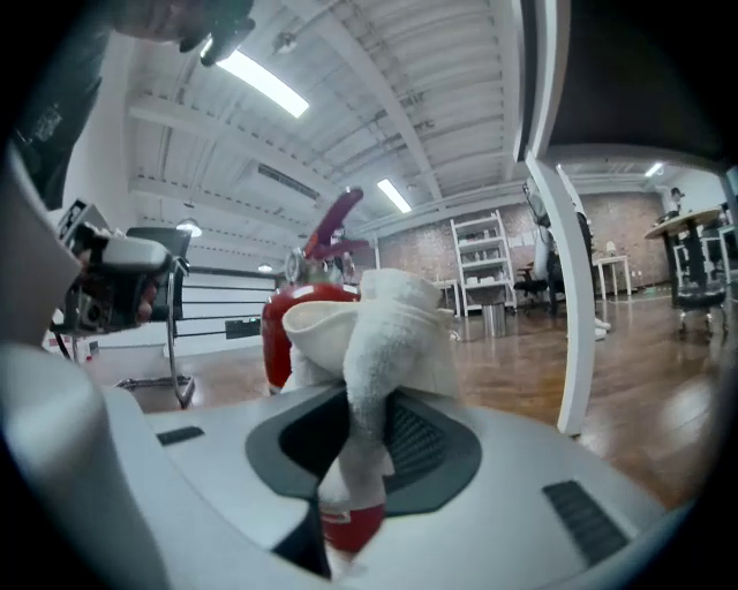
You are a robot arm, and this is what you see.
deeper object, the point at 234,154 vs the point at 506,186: the point at 506,186
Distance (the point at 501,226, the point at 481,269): 1.04 m
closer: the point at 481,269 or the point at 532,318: the point at 532,318
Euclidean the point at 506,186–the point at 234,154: 5.24 m
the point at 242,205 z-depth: 3.36 m
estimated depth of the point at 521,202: 3.01 m
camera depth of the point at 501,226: 2.84 m
